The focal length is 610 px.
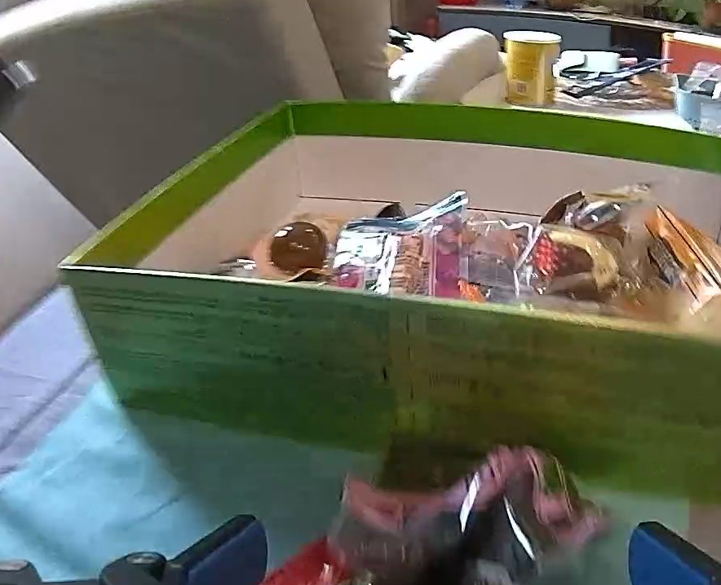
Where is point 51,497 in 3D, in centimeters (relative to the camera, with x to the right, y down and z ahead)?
(-12.1, 7.2, 20.1)

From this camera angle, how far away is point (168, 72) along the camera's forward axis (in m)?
0.591

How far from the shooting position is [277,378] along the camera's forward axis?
196mm

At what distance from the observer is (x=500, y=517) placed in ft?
0.460

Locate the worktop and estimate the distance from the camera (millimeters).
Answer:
(34, 475), 212 millimeters

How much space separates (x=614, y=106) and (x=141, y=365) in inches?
34.42

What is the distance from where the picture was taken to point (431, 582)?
0.461 feet

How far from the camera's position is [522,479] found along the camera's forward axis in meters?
0.146

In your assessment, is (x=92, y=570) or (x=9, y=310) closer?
(x=92, y=570)

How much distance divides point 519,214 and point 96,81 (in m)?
0.535

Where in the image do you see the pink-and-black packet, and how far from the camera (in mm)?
[483,524], 141 mm

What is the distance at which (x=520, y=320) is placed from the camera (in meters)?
0.152

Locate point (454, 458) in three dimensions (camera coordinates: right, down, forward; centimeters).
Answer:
(3.0, 5.3, 18.7)

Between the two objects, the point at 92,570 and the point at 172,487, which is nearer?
the point at 92,570

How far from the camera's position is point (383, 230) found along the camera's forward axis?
0.272 m

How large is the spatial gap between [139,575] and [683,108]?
921 mm

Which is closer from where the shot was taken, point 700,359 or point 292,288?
point 700,359

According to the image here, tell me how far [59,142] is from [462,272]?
2.405ft

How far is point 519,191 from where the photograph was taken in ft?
1.101
